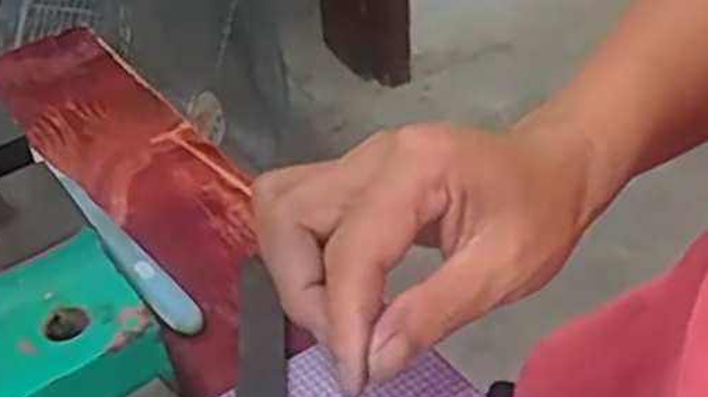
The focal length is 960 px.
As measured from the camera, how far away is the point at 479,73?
78.95 inches

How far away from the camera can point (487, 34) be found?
1966 mm

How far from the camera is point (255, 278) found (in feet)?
1.262

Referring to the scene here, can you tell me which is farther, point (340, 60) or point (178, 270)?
point (340, 60)

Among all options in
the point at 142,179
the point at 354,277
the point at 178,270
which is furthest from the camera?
the point at 142,179

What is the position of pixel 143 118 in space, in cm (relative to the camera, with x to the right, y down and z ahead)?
(-11.0, -4.2, 50.0)

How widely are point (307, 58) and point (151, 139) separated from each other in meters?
1.480

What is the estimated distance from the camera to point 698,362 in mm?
313

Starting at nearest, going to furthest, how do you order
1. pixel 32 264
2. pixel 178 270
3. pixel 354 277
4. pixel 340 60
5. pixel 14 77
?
pixel 354 277
pixel 32 264
pixel 178 270
pixel 14 77
pixel 340 60

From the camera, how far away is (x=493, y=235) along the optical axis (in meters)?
0.307

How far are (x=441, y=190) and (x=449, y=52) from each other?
166.7 centimetres

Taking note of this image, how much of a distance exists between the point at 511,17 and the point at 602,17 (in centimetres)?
25.5

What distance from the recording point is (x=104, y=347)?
0.308m

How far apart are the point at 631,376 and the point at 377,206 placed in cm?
20.5

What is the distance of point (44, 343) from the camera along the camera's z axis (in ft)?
1.018

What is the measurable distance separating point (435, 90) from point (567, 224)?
1.637 m

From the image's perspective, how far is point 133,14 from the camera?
1.264m

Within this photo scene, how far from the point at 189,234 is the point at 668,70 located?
21.3 cm

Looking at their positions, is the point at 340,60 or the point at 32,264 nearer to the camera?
the point at 32,264

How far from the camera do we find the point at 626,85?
364 millimetres

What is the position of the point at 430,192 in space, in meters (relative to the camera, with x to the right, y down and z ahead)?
(0.024, -0.002, 0.301)

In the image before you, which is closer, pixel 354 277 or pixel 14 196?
pixel 354 277

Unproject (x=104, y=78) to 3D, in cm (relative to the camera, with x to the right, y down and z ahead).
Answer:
(-13.8, -6.6, 53.0)
